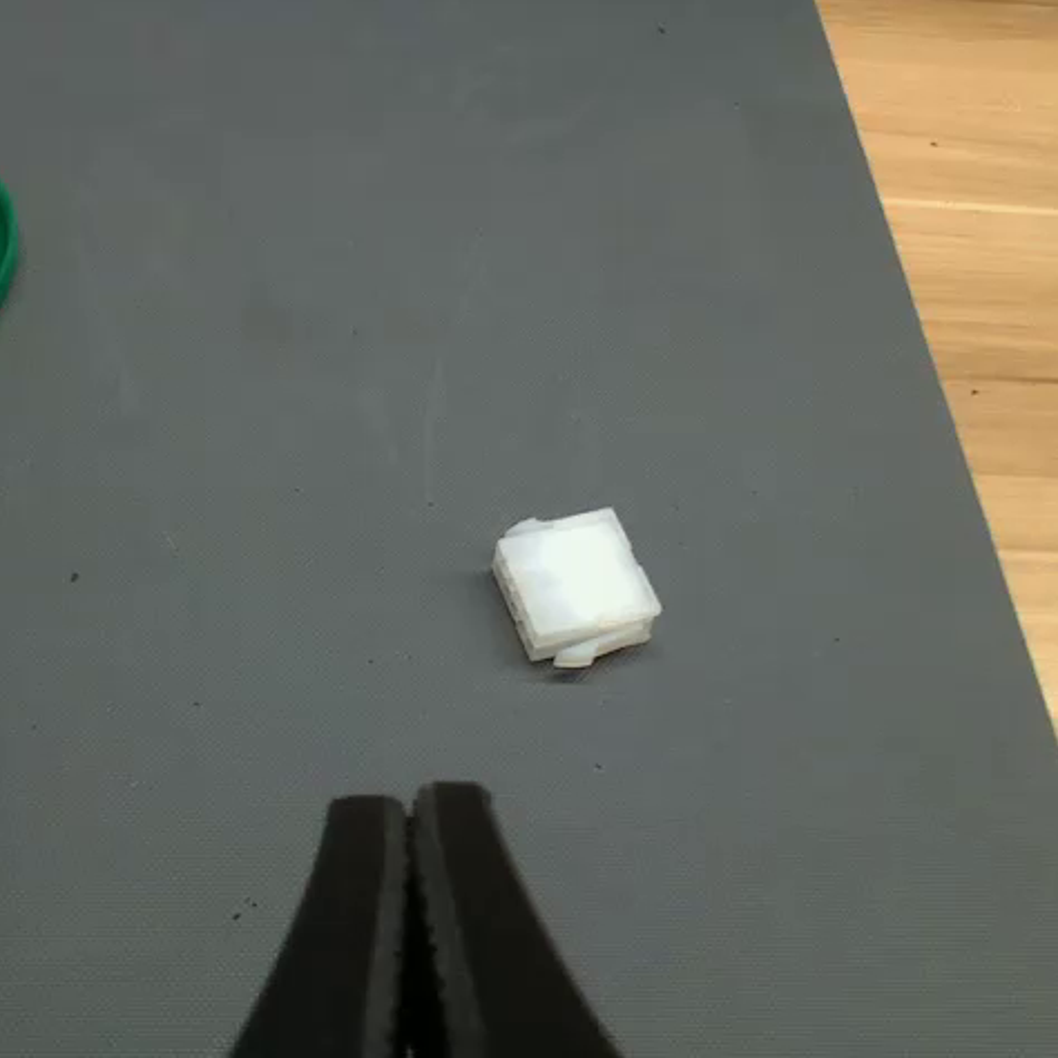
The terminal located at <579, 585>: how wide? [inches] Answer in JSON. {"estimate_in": 1.0}
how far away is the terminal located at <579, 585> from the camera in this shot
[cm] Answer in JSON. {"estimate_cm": 25.0}
